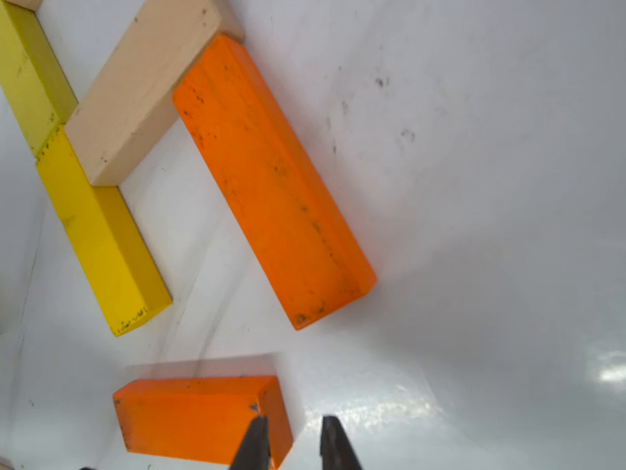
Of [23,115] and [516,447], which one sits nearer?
[516,447]

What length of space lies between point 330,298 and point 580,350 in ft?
0.22

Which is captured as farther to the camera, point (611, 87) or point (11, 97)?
point (11, 97)

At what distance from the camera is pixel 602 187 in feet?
0.28

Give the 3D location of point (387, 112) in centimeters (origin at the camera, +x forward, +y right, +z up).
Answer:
(10.3, 2.2, 3.4)

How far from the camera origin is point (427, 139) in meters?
0.10

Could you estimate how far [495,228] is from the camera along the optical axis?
96 mm

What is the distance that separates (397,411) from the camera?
0.11m

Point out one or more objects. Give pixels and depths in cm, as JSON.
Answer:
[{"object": "beige block", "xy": [143, 81], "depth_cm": 12.2}, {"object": "loose orange block", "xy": [195, 421], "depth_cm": 13.1}]

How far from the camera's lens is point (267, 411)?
12.1 cm

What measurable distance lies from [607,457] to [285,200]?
0.11 metres

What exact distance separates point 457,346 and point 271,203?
0.07m

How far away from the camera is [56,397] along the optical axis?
0.20m

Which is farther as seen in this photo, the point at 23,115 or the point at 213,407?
the point at 23,115

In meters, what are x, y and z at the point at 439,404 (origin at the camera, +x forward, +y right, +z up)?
(0.108, 0.040, -0.050)

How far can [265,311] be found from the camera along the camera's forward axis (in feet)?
0.43

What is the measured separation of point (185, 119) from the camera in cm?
11.6
